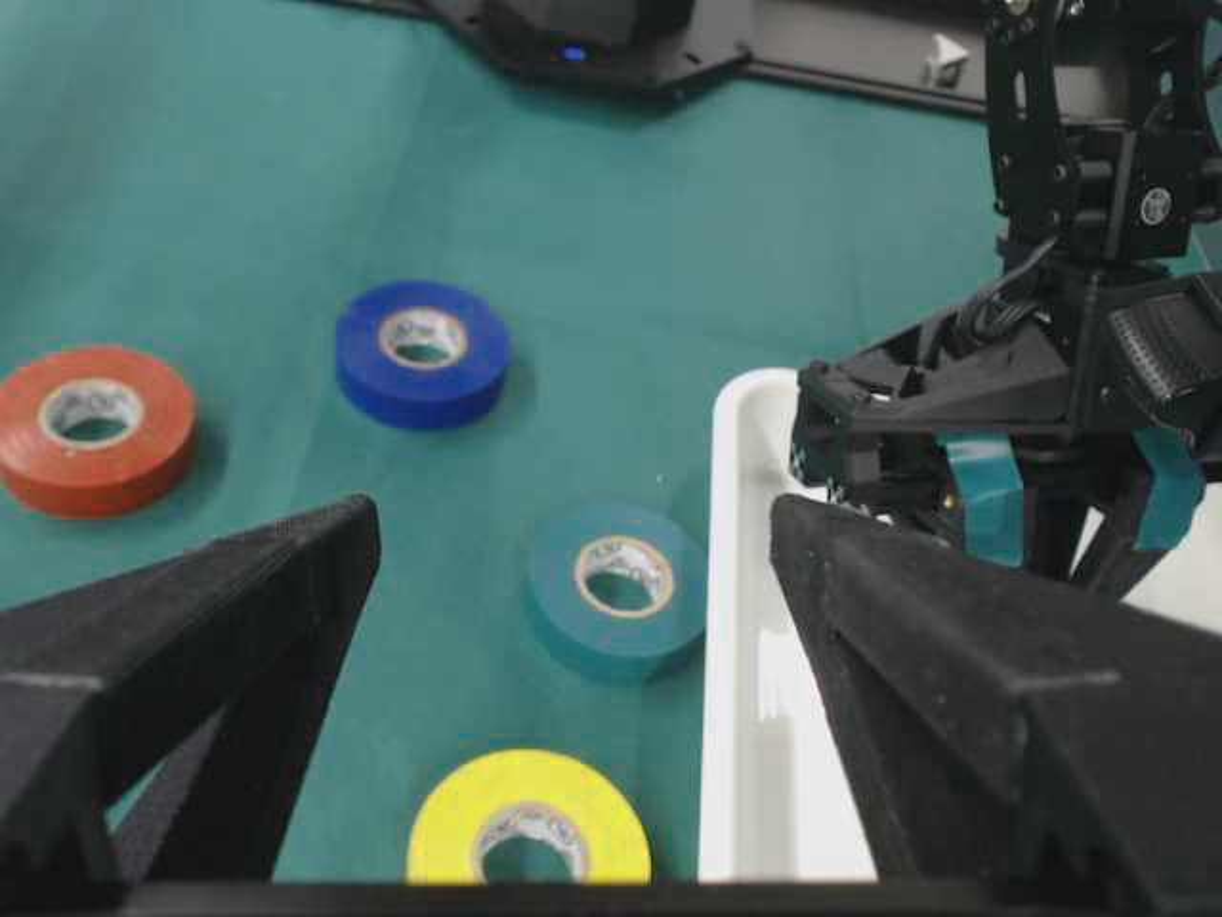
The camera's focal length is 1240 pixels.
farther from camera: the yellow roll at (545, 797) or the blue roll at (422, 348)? the blue roll
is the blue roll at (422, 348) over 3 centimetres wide yep
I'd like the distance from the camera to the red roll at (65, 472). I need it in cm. 43.2 centimetres
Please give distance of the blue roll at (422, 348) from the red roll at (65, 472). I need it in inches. 6.0 inches
